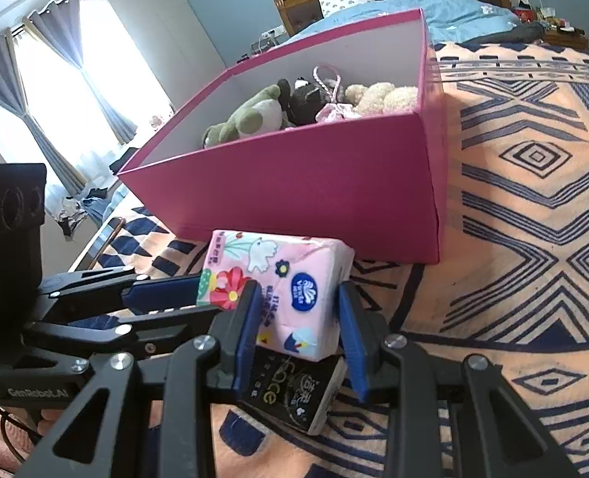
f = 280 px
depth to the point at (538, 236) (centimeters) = 12.9
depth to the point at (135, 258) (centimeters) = 32.7
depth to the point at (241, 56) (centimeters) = 227.9
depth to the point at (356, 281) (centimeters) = 18.0
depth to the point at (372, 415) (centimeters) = 12.4
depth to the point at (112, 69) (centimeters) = 174.3
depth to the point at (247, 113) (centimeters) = 25.3
